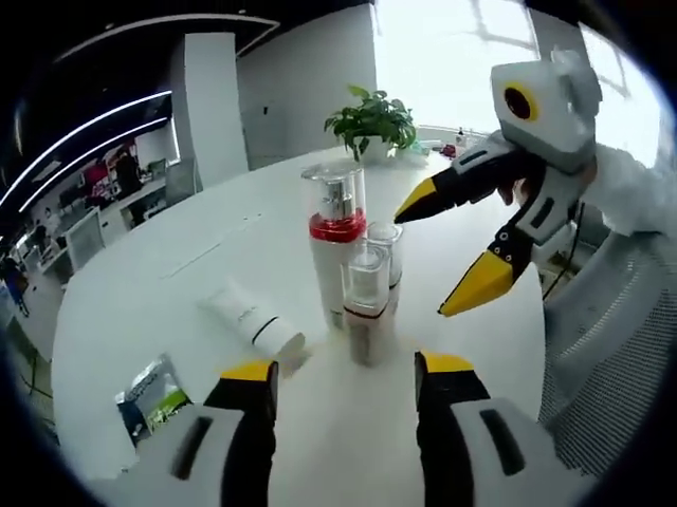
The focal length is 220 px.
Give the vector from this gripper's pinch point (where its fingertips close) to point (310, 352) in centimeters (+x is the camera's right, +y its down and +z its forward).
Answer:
(-3.1, 5.0, 8.6)

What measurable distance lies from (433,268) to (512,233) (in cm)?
20.7

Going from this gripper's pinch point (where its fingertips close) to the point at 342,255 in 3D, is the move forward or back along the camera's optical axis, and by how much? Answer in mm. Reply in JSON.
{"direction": "forward", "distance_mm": 37}

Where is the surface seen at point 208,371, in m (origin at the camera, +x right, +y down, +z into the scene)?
(-0.145, 0.127, 0.184)

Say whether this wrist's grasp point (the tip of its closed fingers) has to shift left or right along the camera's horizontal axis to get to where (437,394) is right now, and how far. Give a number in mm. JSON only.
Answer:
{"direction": "right", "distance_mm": 38}

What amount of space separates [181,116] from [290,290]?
2.984 m

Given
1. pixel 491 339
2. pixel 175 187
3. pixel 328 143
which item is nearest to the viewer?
pixel 491 339

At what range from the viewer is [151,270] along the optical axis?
1.134 ft

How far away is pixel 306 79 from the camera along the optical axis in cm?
216.1

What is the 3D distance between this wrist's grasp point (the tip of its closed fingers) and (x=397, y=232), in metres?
0.084

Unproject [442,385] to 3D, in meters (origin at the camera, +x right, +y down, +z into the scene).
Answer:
(0.040, 0.053, 0.072)

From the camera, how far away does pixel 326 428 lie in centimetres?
14.3

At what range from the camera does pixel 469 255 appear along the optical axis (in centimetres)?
32.6

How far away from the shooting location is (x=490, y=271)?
10.7 cm

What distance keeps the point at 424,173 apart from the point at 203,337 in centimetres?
81.2

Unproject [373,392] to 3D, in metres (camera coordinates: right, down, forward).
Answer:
(0.027, 0.124, 0.170)

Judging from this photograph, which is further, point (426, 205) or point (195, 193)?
point (195, 193)

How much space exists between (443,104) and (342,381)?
2.421 m

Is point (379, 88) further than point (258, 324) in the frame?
Yes

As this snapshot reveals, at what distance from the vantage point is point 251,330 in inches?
8.08

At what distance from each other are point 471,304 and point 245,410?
0.405 feet

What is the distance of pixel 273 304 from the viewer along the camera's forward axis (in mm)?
269

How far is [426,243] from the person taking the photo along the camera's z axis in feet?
1.191

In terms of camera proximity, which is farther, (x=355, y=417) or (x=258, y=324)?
(x=258, y=324)

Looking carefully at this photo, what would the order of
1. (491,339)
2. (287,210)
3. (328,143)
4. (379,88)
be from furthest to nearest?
(328,143), (379,88), (287,210), (491,339)

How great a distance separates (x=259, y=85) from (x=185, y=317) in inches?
142.30

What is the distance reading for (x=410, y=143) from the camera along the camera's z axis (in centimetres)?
87.0
